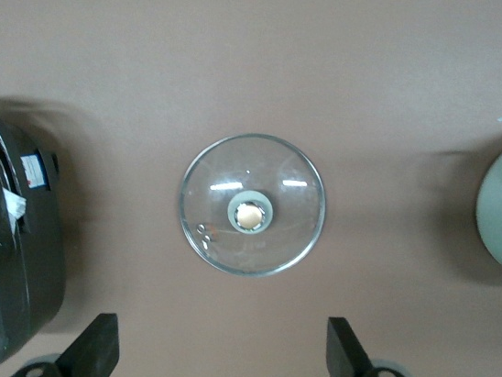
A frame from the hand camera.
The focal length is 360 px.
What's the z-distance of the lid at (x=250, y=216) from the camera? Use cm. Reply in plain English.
The lid at (x=250, y=216) lies at roughly 52.4 cm from the camera.

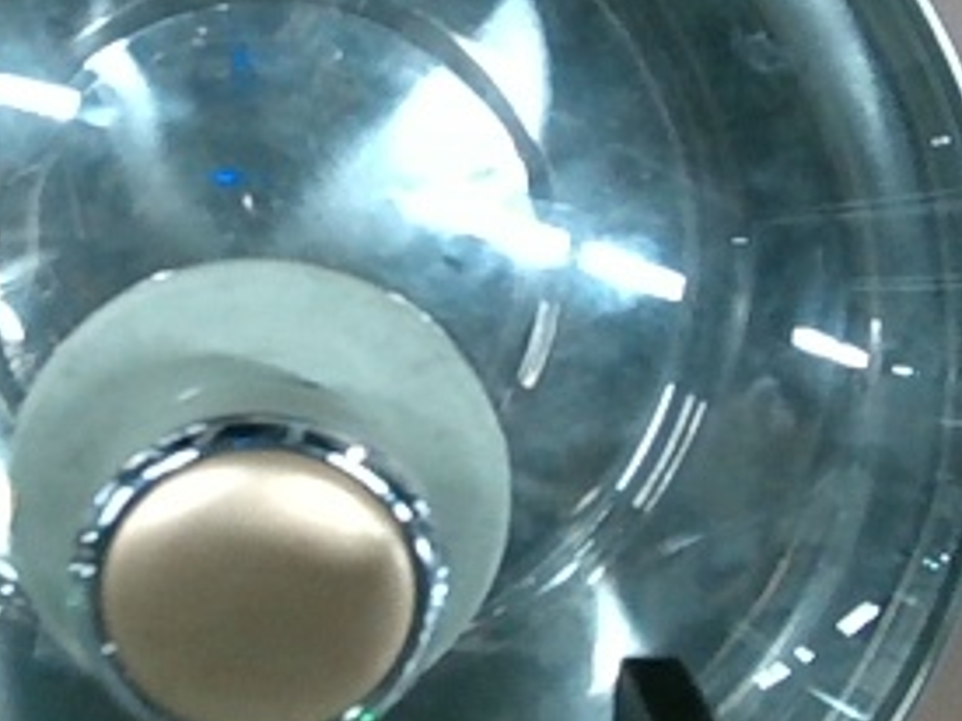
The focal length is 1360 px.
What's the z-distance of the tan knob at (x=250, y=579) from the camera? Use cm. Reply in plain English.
The tan knob at (x=250, y=579) lies at roughly 15.1 cm from the camera.

